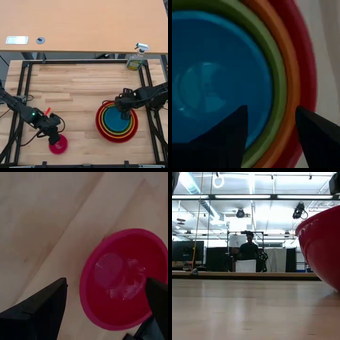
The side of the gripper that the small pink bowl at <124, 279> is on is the right.
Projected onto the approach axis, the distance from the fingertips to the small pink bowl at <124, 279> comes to 8.9 cm.
